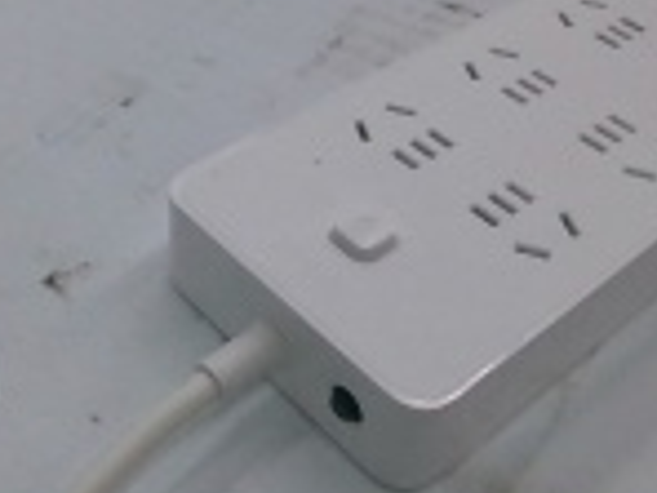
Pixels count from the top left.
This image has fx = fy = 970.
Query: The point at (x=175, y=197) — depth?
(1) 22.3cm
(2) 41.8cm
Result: (1)
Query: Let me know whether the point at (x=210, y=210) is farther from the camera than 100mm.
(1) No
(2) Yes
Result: (2)
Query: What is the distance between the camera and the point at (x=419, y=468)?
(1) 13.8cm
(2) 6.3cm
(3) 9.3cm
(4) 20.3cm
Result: (4)
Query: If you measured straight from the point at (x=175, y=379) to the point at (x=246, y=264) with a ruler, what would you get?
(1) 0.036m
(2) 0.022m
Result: (1)
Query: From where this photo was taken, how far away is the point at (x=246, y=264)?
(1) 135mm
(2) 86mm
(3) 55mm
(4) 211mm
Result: (4)
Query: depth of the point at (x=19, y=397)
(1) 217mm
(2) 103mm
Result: (1)
